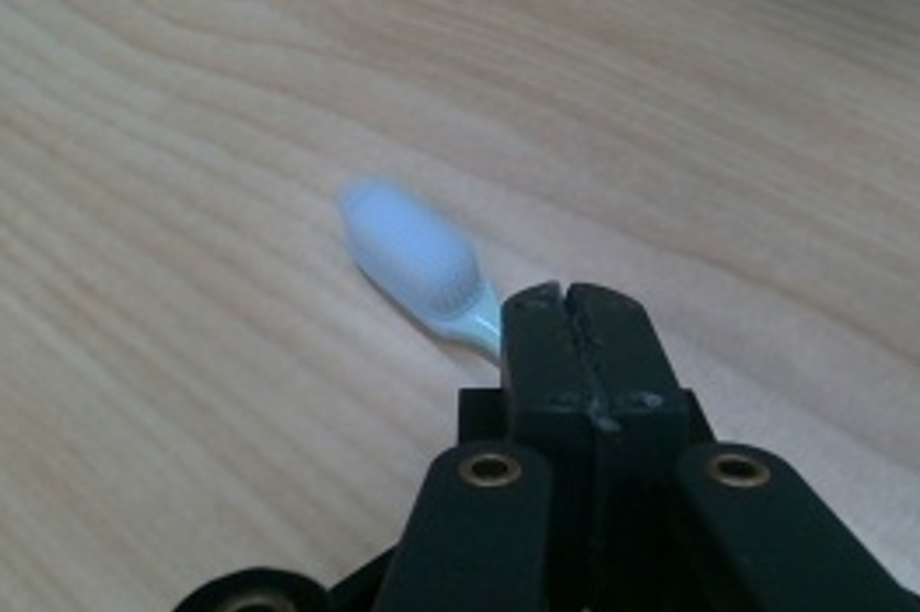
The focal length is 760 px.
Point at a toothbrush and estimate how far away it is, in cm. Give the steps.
Position in the image: (421, 267)
Edge pixels: (393, 302), (460, 235)
Size in pixels = sqrt((460 - 393)^2 + (302 - 235)^2) = 95 px
True size: about 1.6 cm
Depth = focal length * true size / size in pixels = 760 * 1.6 / 95 = 12.8 cm
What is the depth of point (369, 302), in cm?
12.8
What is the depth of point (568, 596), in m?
0.08
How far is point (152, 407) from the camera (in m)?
0.12
